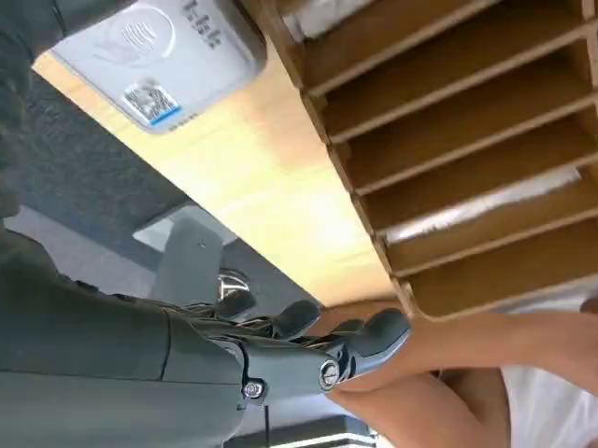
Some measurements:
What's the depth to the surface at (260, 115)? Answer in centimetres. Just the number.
27.1
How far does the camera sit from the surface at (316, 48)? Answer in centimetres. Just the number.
17.7
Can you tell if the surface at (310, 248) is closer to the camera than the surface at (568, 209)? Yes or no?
No.
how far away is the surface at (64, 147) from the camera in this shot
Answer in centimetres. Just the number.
120.0
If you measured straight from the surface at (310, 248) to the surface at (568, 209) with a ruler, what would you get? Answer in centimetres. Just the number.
25.1
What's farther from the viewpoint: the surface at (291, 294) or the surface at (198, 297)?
surface at (291, 294)
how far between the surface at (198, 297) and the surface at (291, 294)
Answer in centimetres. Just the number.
86.8
